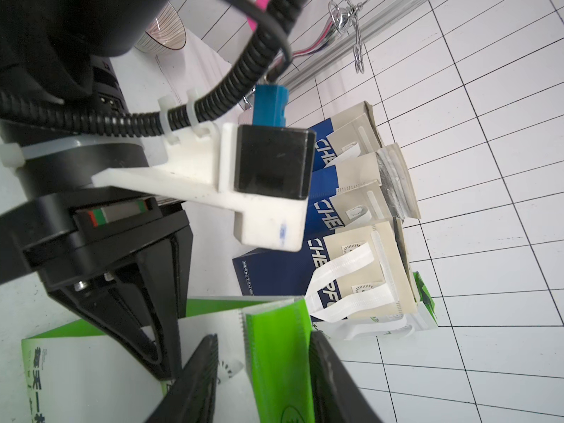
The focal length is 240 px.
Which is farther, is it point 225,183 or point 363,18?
point 363,18

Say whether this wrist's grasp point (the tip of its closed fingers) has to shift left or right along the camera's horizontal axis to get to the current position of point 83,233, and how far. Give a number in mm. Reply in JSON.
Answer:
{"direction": "left", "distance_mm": 70}

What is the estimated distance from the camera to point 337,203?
444 millimetres

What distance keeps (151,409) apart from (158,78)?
17.92 inches

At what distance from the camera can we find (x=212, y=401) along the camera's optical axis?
82mm

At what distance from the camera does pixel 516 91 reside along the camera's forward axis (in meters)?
0.544

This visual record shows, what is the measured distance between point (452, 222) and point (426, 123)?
23.6 centimetres

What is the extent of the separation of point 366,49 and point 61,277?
86.5 cm

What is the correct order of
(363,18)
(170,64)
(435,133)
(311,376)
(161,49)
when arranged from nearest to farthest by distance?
(311,376) < (161,49) < (170,64) < (435,133) < (363,18)

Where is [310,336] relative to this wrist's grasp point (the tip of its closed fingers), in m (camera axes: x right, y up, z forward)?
(0.019, 0.003, 0.003)

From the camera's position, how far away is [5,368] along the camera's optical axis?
188 millimetres

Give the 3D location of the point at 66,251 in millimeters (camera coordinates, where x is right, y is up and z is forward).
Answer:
(-85, -15, 86)

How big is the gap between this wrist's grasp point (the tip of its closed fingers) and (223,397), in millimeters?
40

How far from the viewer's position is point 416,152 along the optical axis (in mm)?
626

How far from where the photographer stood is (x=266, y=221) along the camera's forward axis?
101 mm

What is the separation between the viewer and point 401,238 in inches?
13.92

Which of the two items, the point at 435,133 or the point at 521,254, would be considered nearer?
the point at 521,254

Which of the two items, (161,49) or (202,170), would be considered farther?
(161,49)

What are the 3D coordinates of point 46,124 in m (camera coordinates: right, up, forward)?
(-0.091, 0.031, 0.083)

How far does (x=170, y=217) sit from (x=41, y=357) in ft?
0.638

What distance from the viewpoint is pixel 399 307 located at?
33.2 cm

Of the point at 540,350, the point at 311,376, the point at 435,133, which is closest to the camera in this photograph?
the point at 311,376

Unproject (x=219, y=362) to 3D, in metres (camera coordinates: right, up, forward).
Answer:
(-0.030, -0.067, 0.110)

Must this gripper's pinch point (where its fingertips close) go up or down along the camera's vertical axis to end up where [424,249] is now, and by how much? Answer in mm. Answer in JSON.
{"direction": "down", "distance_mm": 34}

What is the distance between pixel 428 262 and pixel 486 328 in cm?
15.0

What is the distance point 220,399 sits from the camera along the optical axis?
0.359 feet
